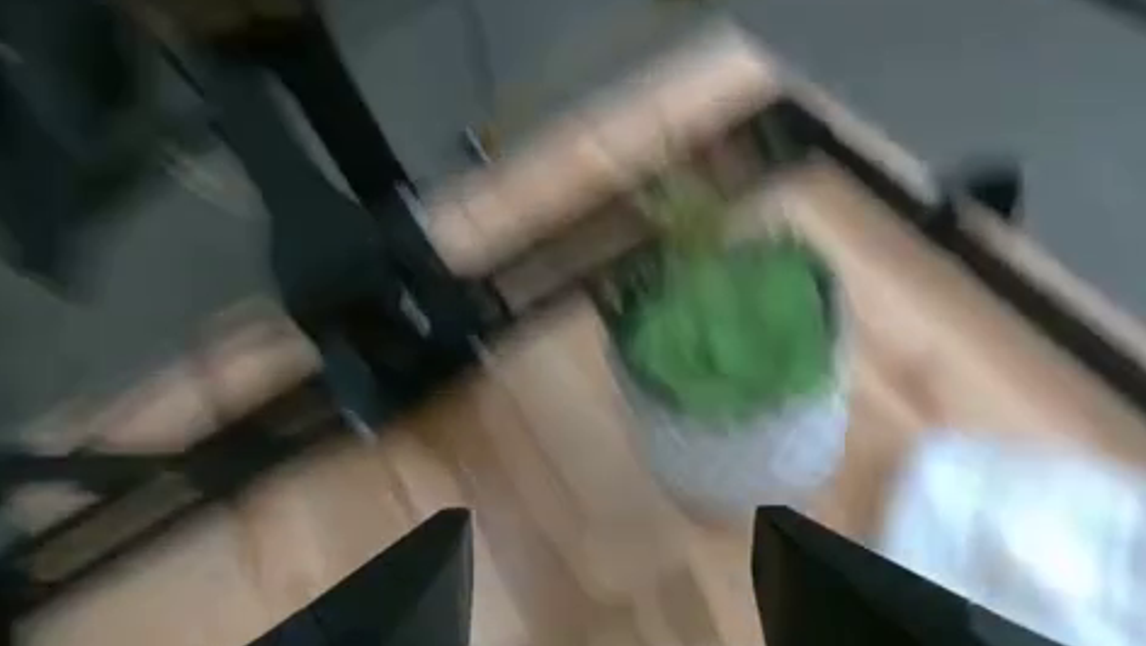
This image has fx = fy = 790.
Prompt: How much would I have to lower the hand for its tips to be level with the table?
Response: The drop is 37.0 cm.

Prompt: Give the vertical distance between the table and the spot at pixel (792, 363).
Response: It's 14.1 cm up.

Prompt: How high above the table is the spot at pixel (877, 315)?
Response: It's 0.0 cm up.

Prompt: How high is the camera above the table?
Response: The camera is at 47.2 cm.

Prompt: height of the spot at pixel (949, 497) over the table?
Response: Its height is 2.5 cm.

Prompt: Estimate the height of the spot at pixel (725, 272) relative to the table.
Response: It's 15.9 cm up.

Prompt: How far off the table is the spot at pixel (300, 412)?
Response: It's 1.6 cm up.

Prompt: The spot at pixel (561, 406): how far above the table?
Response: Its height is 0.0 cm.

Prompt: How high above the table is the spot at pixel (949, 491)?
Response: It's 2.5 cm up.

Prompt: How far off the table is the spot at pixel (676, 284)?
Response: Its height is 15.9 cm.

